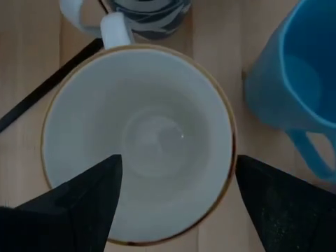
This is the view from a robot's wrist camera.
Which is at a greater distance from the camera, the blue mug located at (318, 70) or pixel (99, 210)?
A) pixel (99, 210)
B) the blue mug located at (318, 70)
B) the blue mug located at (318, 70)
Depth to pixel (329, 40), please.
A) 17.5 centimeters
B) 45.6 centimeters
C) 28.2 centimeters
A) 17.5 centimeters
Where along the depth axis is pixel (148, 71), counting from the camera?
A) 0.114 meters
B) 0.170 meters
A) 0.114 meters
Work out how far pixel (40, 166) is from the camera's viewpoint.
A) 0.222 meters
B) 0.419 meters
A) 0.222 meters
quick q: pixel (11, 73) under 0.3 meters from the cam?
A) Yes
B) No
A) Yes
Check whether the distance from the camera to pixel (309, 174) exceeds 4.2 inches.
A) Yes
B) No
A) Yes
